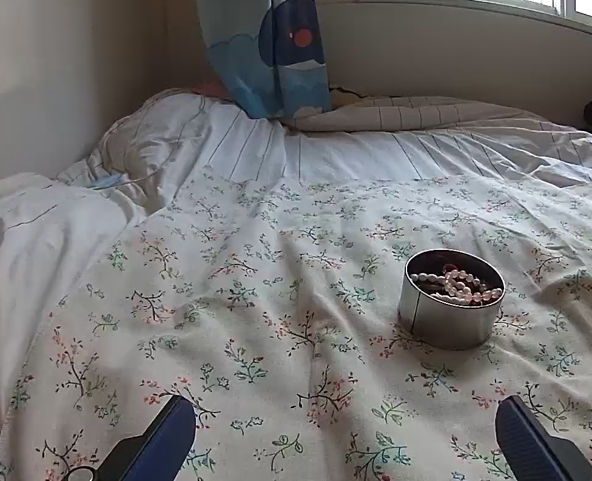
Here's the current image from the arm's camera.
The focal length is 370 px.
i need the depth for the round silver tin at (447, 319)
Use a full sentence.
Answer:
The round silver tin at (447, 319) appears at a camera distance of 298mm.
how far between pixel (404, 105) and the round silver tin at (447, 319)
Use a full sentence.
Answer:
The real-world distance between pixel (404, 105) and the round silver tin at (447, 319) is approximately 895mm.
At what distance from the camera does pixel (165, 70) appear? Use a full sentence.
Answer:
Along the camera's viewing axis, pixel (165, 70) is 1191mm out.
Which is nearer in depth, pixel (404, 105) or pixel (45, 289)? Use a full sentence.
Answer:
Between pixel (404, 105) and pixel (45, 289), the one more in the foreground is pixel (45, 289).
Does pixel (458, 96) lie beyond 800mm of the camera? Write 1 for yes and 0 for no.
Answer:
1
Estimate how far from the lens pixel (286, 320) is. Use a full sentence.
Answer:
The camera depth at pixel (286, 320) is 370mm.
